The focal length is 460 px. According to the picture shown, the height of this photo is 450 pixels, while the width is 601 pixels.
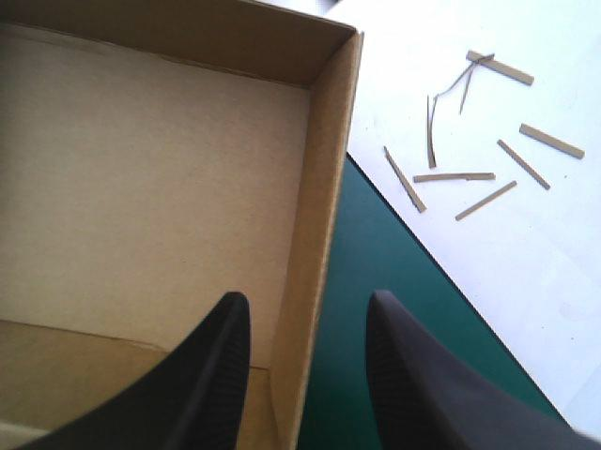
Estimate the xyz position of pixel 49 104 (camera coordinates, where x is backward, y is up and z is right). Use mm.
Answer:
(-282, 60, -151)

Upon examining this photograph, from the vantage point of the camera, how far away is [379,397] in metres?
0.099

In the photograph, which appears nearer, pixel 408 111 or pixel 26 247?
pixel 26 247

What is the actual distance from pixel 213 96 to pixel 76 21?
8.3 centimetres

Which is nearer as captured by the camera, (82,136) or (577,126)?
(82,136)

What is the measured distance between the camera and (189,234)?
0.944ft

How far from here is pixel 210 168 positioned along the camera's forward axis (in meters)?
0.287

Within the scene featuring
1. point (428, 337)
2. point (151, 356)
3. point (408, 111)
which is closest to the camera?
point (428, 337)

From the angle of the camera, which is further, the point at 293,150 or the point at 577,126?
the point at 577,126

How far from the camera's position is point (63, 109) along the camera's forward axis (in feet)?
0.928

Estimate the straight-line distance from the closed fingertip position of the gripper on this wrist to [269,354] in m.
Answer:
0.180

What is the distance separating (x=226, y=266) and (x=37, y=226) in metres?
0.117

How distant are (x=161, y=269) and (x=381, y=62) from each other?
0.244 meters

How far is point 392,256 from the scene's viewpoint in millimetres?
302

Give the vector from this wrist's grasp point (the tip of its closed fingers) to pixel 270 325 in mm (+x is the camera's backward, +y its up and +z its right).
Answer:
(-168, -45, -19)

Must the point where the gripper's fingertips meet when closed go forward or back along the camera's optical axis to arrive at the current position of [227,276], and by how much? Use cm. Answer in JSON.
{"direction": "forward", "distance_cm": 16.8}

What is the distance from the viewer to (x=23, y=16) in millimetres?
266

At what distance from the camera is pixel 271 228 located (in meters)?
0.291

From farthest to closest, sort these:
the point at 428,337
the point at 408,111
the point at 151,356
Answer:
1. the point at 408,111
2. the point at 151,356
3. the point at 428,337

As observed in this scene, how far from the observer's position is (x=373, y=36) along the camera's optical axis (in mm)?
389

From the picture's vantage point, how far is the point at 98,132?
0.928ft

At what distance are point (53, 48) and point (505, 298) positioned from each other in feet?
1.273

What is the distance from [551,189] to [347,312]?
0.230m

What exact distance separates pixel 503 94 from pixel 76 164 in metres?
0.338

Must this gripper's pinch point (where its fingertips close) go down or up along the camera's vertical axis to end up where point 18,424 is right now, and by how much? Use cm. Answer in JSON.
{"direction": "down", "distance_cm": 5.9}

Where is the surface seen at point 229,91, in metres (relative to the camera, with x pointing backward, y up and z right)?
(-0.287, 0.069, -0.043)

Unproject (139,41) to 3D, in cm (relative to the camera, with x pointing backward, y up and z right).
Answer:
(-27.1, 9.4, -9.3)
